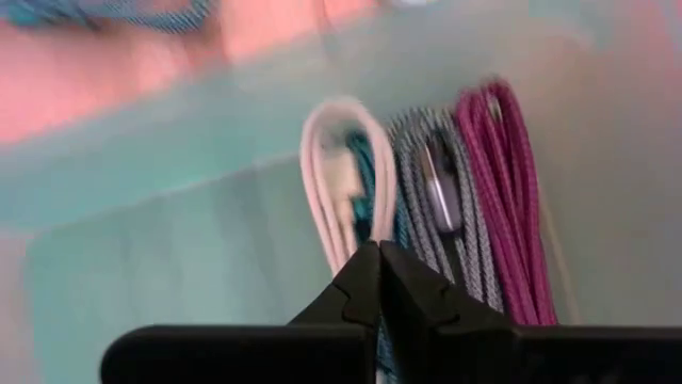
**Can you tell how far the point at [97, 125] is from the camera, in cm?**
16.5 centimeters.

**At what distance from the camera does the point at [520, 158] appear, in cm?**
11.3 centimeters.

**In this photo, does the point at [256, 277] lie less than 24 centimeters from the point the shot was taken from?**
Yes.

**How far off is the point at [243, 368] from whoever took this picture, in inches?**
1.4 inches.

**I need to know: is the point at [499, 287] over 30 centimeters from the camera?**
No.

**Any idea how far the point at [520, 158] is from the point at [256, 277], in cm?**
11.0 centimeters.

